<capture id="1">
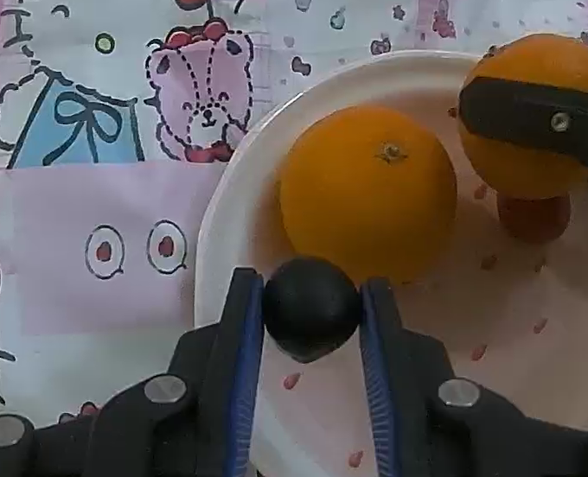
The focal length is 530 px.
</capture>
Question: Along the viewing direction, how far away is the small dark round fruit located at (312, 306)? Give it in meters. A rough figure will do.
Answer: 0.11 metres from the camera.

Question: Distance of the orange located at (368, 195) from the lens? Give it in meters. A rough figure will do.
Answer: Approximately 0.16 metres.

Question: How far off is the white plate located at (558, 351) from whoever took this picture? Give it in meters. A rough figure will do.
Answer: About 0.20 metres from the camera.

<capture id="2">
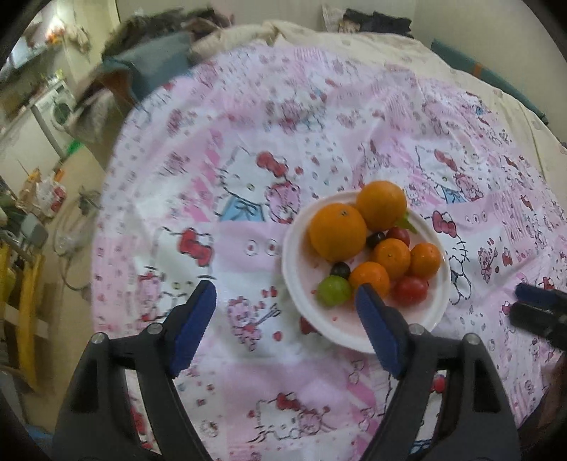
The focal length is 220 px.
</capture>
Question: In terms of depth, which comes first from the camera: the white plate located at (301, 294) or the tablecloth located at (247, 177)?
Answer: It's the white plate.

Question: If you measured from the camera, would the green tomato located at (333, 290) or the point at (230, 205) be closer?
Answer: It looks like the green tomato located at (333, 290) is nearer.

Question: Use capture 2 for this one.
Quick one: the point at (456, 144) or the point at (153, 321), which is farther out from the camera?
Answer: The point at (456, 144) is deeper.

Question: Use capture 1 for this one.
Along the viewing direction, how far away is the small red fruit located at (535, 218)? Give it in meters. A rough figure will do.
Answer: Roughly 0.20 metres from the viewpoint.

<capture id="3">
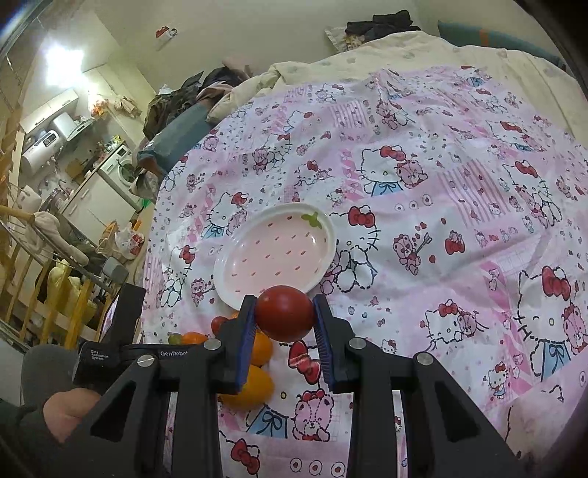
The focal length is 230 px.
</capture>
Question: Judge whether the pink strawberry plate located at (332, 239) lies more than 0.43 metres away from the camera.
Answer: No

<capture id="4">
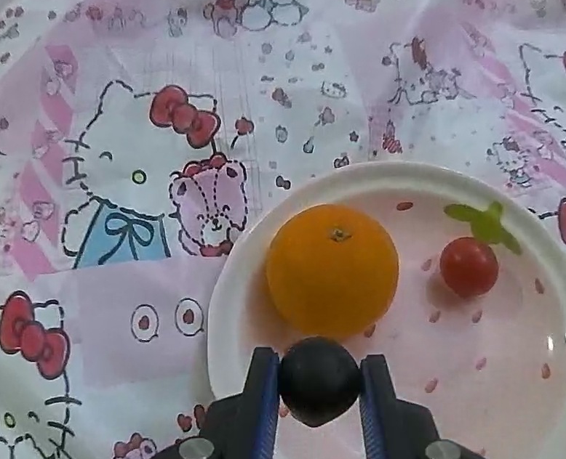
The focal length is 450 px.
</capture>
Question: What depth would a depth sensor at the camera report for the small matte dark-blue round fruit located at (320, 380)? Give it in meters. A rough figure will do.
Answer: Roughly 0.10 metres from the viewpoint.

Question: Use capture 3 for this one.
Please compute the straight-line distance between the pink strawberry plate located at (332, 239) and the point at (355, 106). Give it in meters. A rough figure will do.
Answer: Straight line: 0.37 metres.

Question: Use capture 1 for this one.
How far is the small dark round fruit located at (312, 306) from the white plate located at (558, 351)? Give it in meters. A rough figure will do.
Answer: Roughly 0.14 metres in a straight line.

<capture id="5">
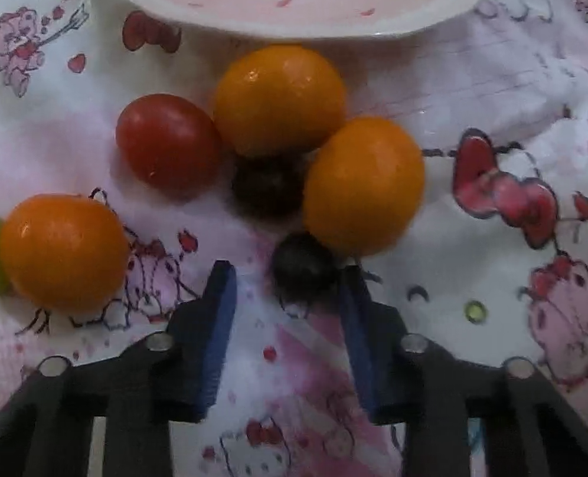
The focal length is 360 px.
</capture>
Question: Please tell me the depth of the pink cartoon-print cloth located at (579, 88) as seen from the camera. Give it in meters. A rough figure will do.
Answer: Its depth is about 0.14 metres.

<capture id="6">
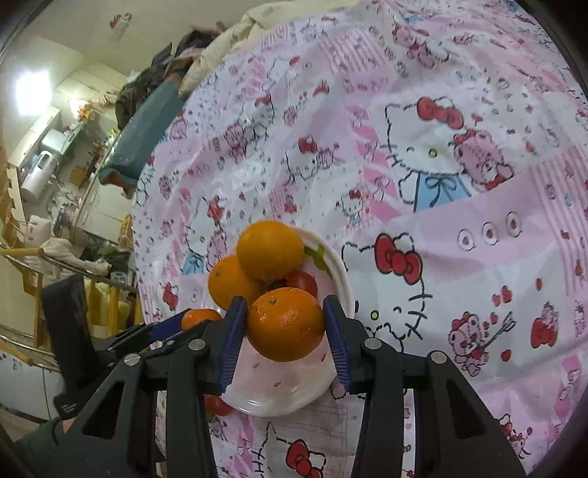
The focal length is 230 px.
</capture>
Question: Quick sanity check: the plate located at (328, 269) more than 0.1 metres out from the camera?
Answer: Yes

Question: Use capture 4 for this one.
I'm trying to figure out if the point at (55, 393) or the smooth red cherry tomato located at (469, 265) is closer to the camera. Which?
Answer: Should be the point at (55, 393).

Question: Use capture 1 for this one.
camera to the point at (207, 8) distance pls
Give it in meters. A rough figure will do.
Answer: 0.21 metres or so.

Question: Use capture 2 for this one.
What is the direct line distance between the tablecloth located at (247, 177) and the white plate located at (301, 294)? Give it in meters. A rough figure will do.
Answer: About 0.17 metres, straight-line.

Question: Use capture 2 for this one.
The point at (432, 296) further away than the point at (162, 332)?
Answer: Yes

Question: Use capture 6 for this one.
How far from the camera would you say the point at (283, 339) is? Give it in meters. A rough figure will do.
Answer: I'd say 0.10 metres.

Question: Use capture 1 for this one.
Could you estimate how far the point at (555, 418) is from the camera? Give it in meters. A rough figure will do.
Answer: It's about 0.19 metres away.

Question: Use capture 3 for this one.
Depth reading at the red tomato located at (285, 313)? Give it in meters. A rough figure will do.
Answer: About 0.10 metres.

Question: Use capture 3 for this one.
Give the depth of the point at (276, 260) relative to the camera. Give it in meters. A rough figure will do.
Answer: Somewhere near 0.35 metres.

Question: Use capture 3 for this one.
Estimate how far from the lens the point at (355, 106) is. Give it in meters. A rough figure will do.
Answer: Approximately 0.45 metres.

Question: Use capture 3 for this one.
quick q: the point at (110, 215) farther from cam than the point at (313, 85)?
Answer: Yes

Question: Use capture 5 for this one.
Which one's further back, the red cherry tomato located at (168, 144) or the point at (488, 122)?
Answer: The farther one is the point at (488, 122).

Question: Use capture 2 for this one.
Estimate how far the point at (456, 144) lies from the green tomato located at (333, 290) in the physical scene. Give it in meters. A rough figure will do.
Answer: I get 0.43 metres.

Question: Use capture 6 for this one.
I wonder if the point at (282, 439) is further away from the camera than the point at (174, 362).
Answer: Yes

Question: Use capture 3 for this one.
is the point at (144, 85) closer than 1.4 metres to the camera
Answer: No

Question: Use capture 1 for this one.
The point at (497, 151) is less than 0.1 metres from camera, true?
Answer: No

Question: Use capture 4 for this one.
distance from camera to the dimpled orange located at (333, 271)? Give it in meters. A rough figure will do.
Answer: Estimated at 0.19 metres.

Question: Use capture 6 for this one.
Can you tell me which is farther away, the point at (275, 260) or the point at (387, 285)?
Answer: Farther: the point at (275, 260)

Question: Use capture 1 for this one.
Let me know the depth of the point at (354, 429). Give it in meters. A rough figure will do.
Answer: About 0.18 metres.

